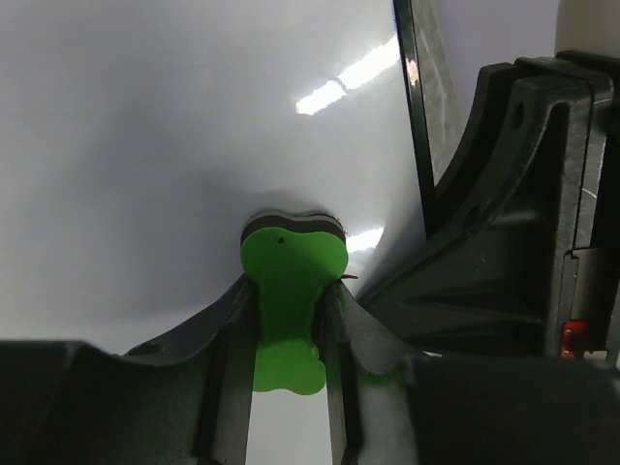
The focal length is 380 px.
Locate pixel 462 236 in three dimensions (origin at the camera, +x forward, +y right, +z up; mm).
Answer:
(126, 51, -1)

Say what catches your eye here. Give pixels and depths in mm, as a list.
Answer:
- small green eraser [288, 282]: 127 mm

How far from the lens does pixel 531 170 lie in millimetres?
109

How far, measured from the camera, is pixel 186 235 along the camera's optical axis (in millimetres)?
136

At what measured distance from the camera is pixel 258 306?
131mm

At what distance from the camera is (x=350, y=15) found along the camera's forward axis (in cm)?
11.4

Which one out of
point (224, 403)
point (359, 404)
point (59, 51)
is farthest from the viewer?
point (59, 51)

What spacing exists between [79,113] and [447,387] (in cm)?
12.9

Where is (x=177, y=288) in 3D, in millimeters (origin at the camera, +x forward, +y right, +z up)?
(142, -49, -20)

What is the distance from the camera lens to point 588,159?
9.8cm

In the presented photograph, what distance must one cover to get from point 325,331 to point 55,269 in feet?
0.32

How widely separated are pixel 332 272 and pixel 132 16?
97 mm

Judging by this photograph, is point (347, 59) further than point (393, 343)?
Yes

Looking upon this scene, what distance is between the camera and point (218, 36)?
11.3 centimetres

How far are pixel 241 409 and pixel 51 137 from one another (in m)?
0.10

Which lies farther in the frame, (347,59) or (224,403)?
(347,59)

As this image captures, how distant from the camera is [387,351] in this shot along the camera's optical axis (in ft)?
0.25

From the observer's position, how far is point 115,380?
41mm
